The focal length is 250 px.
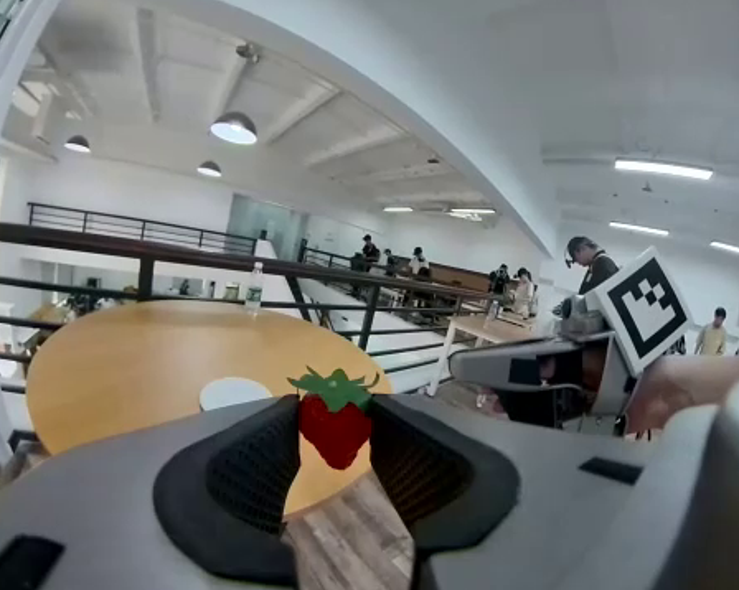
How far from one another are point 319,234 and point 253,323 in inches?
265.36

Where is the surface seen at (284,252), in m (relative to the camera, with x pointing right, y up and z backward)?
(-2.619, 1.296, -7.311)

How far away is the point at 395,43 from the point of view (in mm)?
1263

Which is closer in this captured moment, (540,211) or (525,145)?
(525,145)

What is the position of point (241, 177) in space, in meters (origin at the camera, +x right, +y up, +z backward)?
(-3.360, 3.151, -5.626)

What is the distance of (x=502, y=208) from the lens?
3139 mm

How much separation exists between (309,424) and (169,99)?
6.414 m

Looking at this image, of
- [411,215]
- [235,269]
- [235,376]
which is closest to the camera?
[235,376]

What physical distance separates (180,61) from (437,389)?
19.110ft

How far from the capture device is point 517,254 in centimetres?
615.8

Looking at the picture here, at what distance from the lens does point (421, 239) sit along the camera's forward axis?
285.18 inches

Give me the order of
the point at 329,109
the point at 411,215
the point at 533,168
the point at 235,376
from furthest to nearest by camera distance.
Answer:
the point at 411,215
the point at 329,109
the point at 533,168
the point at 235,376

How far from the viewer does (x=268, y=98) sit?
3.598m

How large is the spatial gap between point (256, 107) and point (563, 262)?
7814 millimetres

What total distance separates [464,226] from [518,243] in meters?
1.529

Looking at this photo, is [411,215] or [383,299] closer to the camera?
[383,299]

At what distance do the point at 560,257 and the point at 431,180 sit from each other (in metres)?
3.741

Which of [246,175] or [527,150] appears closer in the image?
[527,150]

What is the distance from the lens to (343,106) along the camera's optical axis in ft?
12.569

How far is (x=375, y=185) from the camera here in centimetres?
699.8

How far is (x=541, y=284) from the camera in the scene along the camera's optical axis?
226.67 inches

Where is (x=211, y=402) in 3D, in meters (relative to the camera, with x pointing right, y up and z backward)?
(-0.310, -0.227, -0.426)

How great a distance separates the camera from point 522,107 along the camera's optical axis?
2511 millimetres
